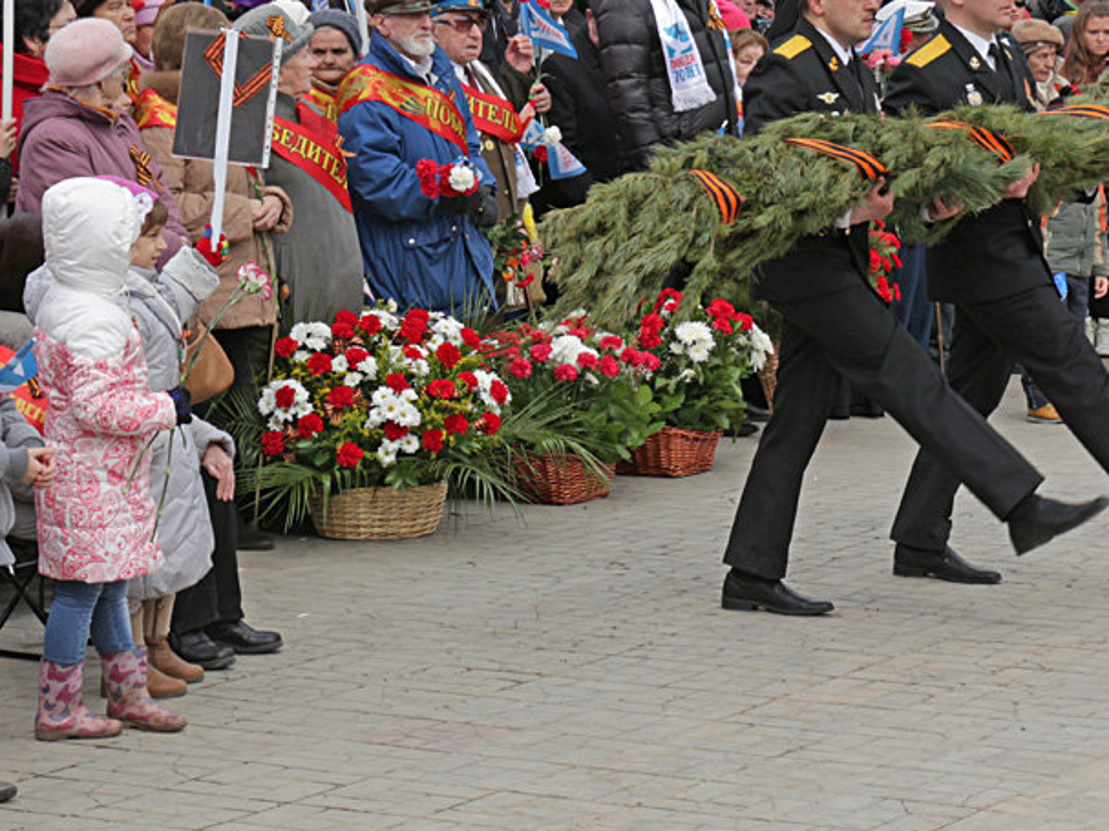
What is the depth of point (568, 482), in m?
9.883
